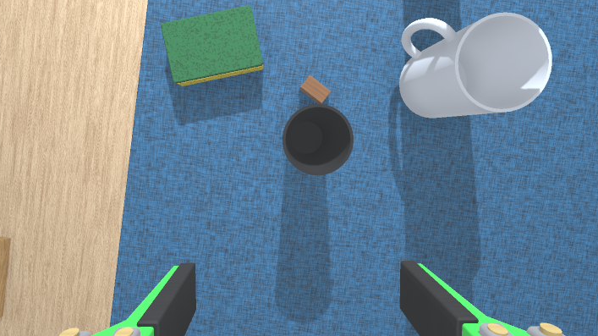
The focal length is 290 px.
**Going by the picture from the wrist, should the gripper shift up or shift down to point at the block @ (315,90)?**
Needs to go up.

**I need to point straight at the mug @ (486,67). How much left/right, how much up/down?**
23.5 centimetres right and 14.5 centimetres up in the end effector's frame.

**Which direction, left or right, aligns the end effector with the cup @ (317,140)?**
It's right for the cup @ (317,140).

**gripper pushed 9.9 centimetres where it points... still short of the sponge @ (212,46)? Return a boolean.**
true

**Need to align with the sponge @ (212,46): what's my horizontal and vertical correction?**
Shift it 8.4 centimetres left and 17.2 centimetres up.

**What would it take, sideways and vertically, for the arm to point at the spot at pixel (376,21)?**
Move 12.0 centimetres right and 21.2 centimetres up to align with the spot at pixel (376,21).

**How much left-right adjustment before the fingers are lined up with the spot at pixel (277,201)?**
Something like 0.7 centimetres left.

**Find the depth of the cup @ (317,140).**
The camera is 37.0 centimetres from the cup @ (317,140).

